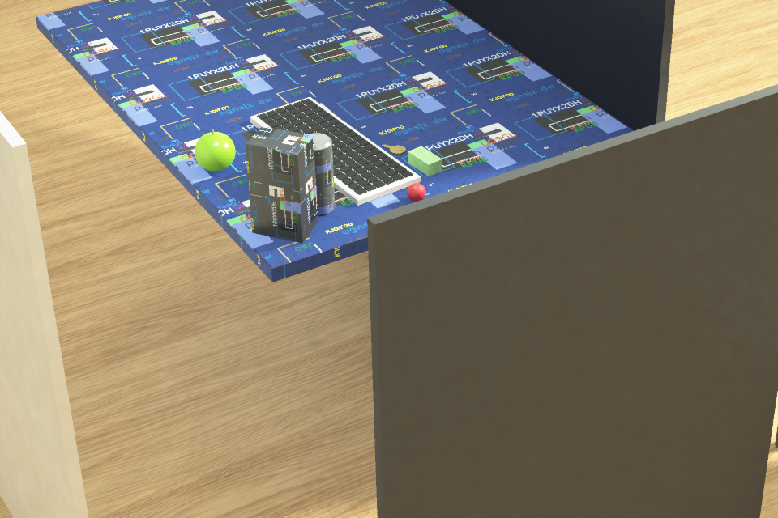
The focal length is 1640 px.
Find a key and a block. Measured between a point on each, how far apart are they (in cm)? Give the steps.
Key: at (395, 150), depth ≈ 289.9 cm
Block: at (425, 161), depth ≈ 282.5 cm
Difference across the image ≈ 5.6 cm
Depth difference = 289.9 − 282.5 = 7.4 cm
Distance = √(difference across the image² + depth difference²) = √(5.6² + 7.4²) = 9.3 cm
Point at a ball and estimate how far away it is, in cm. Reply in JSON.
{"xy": [416, 192], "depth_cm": 273.8}
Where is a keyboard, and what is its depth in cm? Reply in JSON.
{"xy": [351, 150], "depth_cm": 287.3}
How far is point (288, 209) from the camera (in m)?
2.634
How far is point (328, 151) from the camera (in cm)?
266.7
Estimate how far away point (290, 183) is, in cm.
260.4
